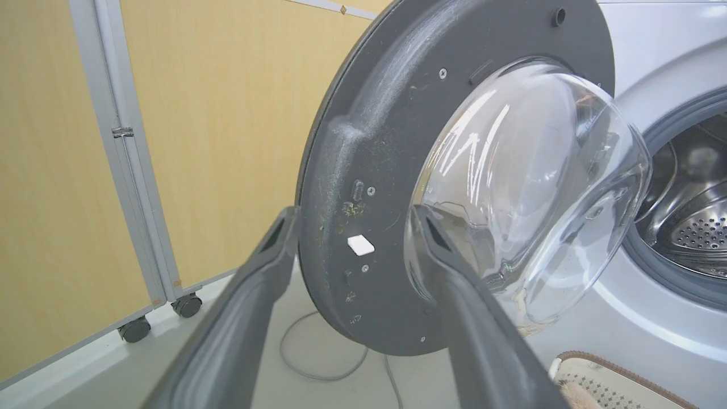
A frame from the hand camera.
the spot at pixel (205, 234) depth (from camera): 68.4 cm
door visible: Y
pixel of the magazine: magazine not visible
